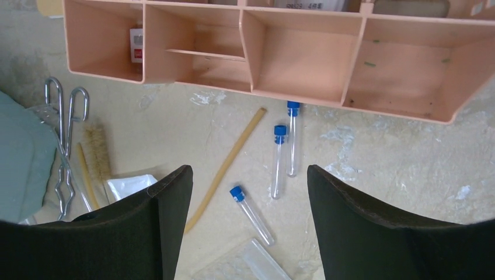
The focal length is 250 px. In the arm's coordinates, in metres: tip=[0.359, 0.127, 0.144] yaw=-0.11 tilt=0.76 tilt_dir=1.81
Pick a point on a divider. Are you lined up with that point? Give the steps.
Divider: at (292, 52)
Going straight down, the gripper lands at: (288, 136)
Error right in the picture ≈ 0.007 m
Error up in the picture ≈ 0.081 m
Picture right, in the arm's axes = (cos(yaw), sin(yaw)) = (cos(-0.11), sin(-0.11)) = (0.994, -0.110)
Picture up, in the arm's axes = (-sin(yaw), cos(yaw)) = (0.110, 0.994)
Move = error right × picture right + error up × picture up = 0.007 × (0.994, -0.110) + 0.081 × (0.110, 0.994) = (0.016, 0.080) m
Goal = tip + move = (0.359, 0.127) + (0.016, 0.080) = (0.375, 0.207) m
Length of the move = √(0.016² + 0.080²) = 0.082 m
Lined up (within 0.02 m)? 0.082 ≥ 0.02, so no
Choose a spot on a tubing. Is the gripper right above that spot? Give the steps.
Tubing: at (225, 168)
Going straight down, the gripper lands at: (288, 136)
Error right in the picture ≈ -0.075 m
Error up in the picture ≈ -0.043 m
Picture right, in the arm's axes = (cos(yaw), sin(yaw)) = (cos(-0.11), sin(-0.11)) = (0.994, -0.110)
Picture up, in the arm's axes = (-sin(yaw), cos(yaw)) = (0.110, 0.994)
Move = error right × picture right + error up × picture up = -0.075 × (0.994, -0.110) + (-0.043) × (0.110, 0.994) = (-0.079, -0.034) m
Goal = tip + move = (0.359, 0.127) + (-0.079, -0.034) = (0.280, 0.093) m
Length of the move = √((-0.079)² + (-0.034)²) = 0.086 m
Lined up (within 0.02 m)? 0.086 ≥ 0.02, so no
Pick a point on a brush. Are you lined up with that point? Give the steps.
Brush: at (98, 154)
Going straight down, the gripper lands at: (288, 136)
Error right in the picture ≈ -0.257 m
Error up in the picture ≈ -0.035 m
Picture right, in the arm's axes = (cos(yaw), sin(yaw)) = (cos(-0.11), sin(-0.11)) = (0.994, -0.110)
Picture up, in the arm's axes = (-sin(yaw), cos(yaw)) = (0.110, 0.994)
Move = error right × picture right + error up × picture up = -0.257 × (0.994, -0.110) + (-0.035) × (0.110, 0.994) = (-0.259, -0.007) m
Goal = tip + move = (0.359, 0.127) + (-0.259, -0.007) = (0.100, 0.120) m
Length of the move = √((-0.259)² + (-0.007)²) = 0.259 m
Lined up (within 0.02 m)? 0.259 ≥ 0.02, so no
